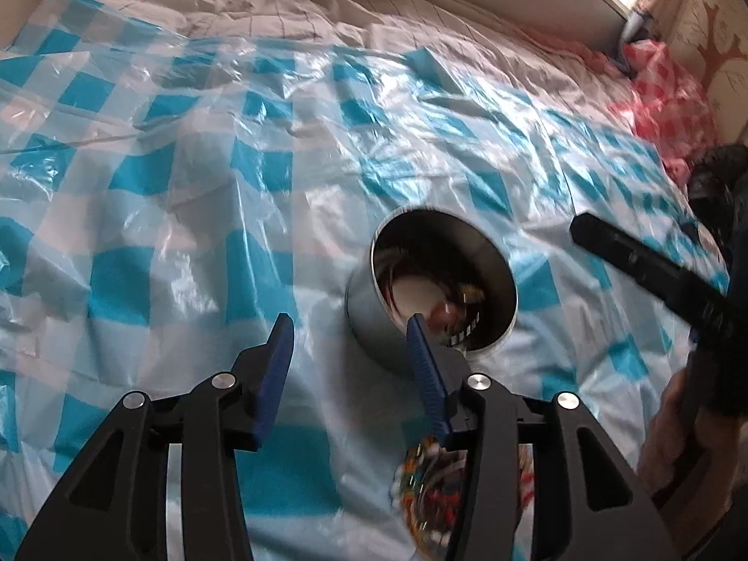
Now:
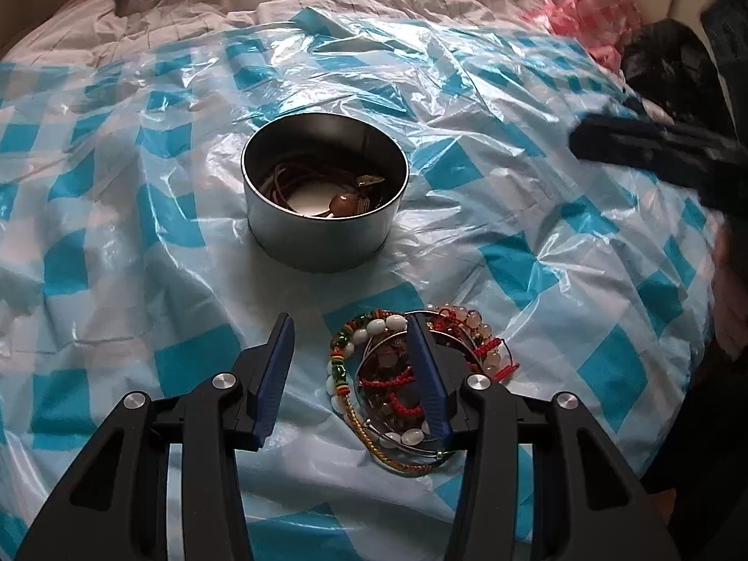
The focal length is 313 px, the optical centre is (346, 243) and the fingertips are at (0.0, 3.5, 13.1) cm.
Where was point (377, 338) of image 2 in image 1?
[447, 459]
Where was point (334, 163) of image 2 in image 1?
[442, 262]
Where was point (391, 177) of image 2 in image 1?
[495, 301]
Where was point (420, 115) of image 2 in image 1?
[517, 215]
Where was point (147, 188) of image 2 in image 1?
[243, 235]
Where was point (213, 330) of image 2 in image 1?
[303, 428]
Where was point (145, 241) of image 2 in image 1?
[231, 298]
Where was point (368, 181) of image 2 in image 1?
[472, 296]
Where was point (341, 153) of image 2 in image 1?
[448, 249]
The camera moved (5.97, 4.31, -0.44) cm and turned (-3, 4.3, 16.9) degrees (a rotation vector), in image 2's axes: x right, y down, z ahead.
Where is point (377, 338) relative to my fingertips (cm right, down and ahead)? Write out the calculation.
Match in image 1: (447, 459)
Lens distortion: too large to triangulate
Depth ≈ 14.9 cm
Right of the camera ≈ 1.5 cm
Down from the camera ≈ 4.7 cm
From the fingertips = (right, down, depth) - fingertips = (1.5, 4.7, 14.9) - (0.0, 3.5, 13.1) = (1.5, 1.2, 1.8) cm
Between the fingers? maybe
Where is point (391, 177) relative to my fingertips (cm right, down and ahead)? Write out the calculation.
Match in image 1: (495, 301)
Lens distortion: too large to triangulate
Depth ≈ 19.6 cm
Right of the camera = (x - centre x) × depth / focal length = (391 - 346) × 19.6 / 313 = 2.8 cm
Down from the camera = (y - centre y) × depth / focal length = (177 - 243) × 19.6 / 313 = -4.1 cm
From the fingertips = (right, down, depth) - fingertips = (2.8, -4.1, 19.6) - (0.0, 3.5, 13.1) = (2.8, -7.6, 6.5) cm
Between the fingers? no
